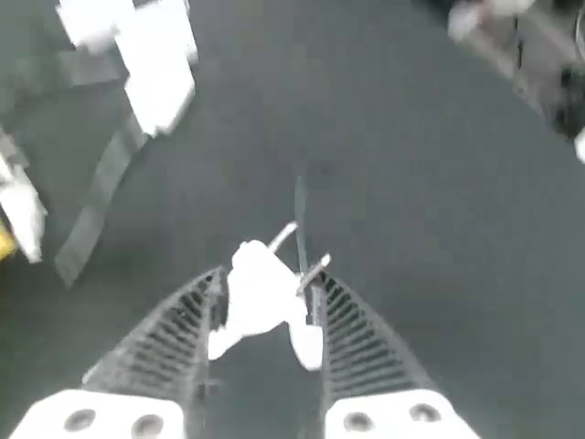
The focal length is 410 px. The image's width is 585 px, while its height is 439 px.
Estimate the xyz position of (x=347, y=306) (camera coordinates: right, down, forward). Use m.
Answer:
(0.016, 0.024, 0.108)

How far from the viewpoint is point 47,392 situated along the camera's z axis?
289 millimetres

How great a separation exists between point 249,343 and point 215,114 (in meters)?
0.185

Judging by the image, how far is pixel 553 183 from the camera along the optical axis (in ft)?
1.276

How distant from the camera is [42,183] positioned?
0.310 m

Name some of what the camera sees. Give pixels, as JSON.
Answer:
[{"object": "gripped plug", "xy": [256, 297]}]

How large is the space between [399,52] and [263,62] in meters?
0.127

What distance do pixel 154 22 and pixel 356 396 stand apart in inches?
13.02

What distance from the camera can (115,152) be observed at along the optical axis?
12.73 inches

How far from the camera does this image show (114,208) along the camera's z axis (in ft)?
1.037

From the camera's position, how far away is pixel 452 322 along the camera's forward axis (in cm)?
35.0

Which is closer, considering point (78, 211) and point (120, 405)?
point (120, 405)

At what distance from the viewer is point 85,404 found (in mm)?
75

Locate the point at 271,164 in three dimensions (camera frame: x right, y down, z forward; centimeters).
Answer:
(-1.3, -4.1, 34.4)

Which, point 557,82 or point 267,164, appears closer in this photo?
point 267,164

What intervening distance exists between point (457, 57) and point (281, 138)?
190mm

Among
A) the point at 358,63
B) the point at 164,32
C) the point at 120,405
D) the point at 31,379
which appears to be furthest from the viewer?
the point at 358,63

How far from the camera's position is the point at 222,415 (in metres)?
0.307
